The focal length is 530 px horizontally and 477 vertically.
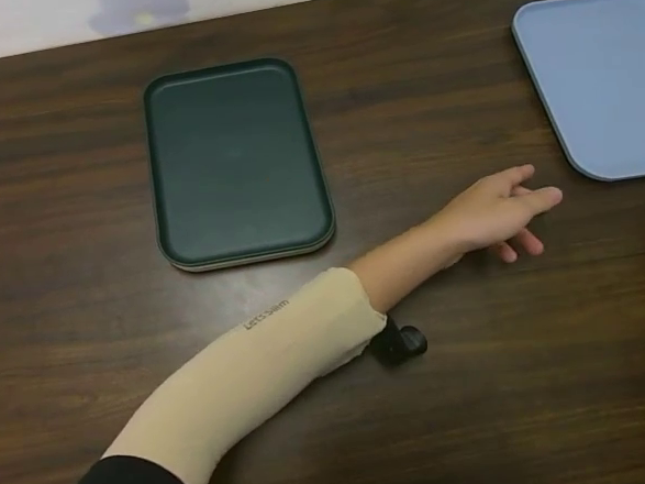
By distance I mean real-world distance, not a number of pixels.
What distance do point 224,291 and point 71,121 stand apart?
286mm

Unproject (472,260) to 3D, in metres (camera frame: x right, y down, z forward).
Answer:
(0.142, 0.018, 0.536)

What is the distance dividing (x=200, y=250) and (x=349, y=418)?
20.9 centimetres

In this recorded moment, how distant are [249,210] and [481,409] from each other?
10.99 inches

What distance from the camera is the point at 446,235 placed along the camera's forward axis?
16.72 inches

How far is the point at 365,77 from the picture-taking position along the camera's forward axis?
1.921 ft

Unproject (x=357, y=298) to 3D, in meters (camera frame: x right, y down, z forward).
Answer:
(0.024, 0.044, 0.391)

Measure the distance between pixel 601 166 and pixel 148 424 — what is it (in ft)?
1.578

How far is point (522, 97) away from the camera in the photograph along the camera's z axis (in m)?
0.592

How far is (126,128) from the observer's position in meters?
0.561

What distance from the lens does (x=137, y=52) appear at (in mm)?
602

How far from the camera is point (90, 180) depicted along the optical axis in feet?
1.793

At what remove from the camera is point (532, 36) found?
23.32 inches

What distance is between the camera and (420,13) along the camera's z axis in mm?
628

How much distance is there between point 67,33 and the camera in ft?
1.897

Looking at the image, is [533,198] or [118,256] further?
[118,256]

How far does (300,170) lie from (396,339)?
196 mm

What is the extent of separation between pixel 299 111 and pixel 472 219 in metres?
0.218

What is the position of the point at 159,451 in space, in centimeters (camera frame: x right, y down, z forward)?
(-10.3, 14.5, 34.0)
